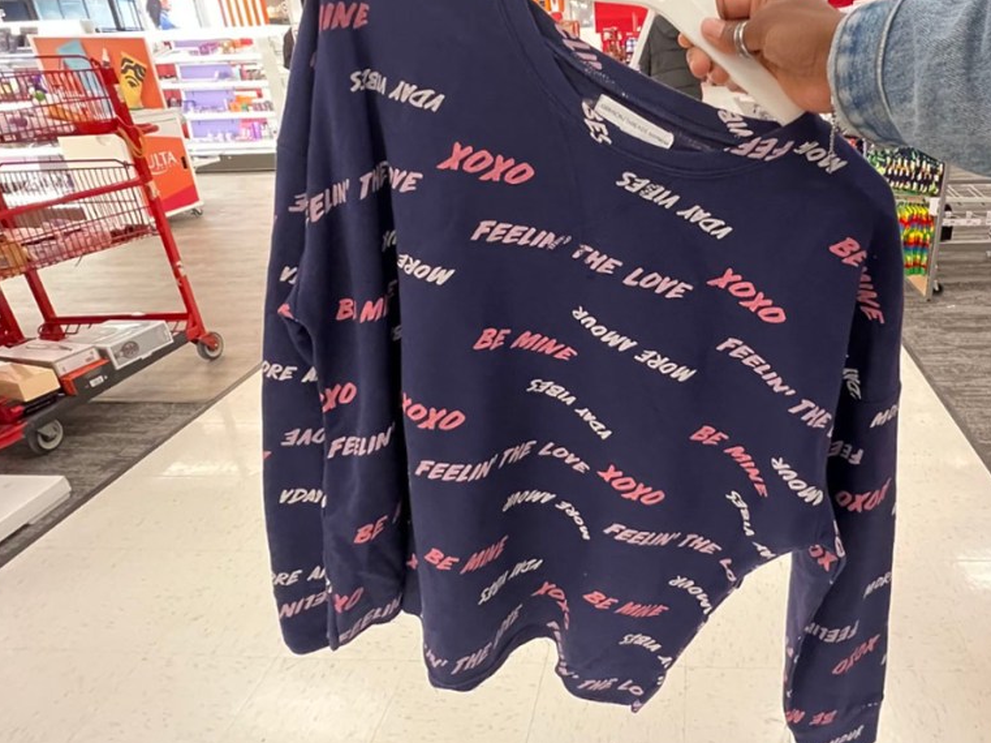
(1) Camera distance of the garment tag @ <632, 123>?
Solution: 69.5 cm
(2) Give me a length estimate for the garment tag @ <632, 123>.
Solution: 7.4 cm
